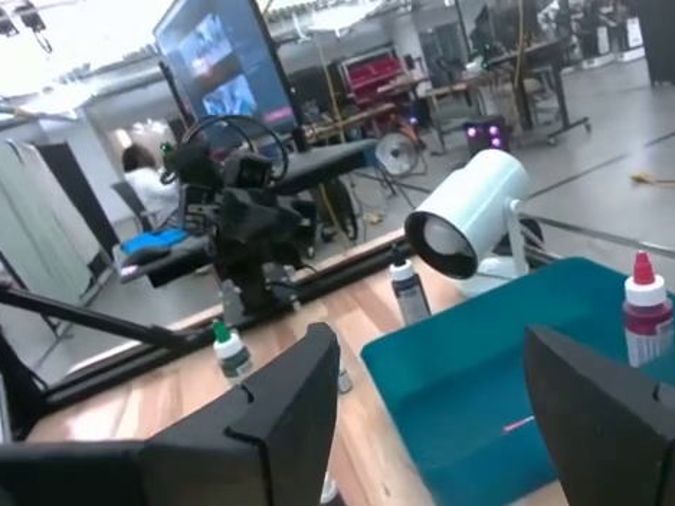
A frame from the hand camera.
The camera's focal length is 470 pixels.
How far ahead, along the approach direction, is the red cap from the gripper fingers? Approx. 23.1 centimeters
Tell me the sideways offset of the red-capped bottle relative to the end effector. Right by 18.6 centimeters
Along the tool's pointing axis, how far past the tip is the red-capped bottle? Approx. 22.1 centimeters
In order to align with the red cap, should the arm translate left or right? Right
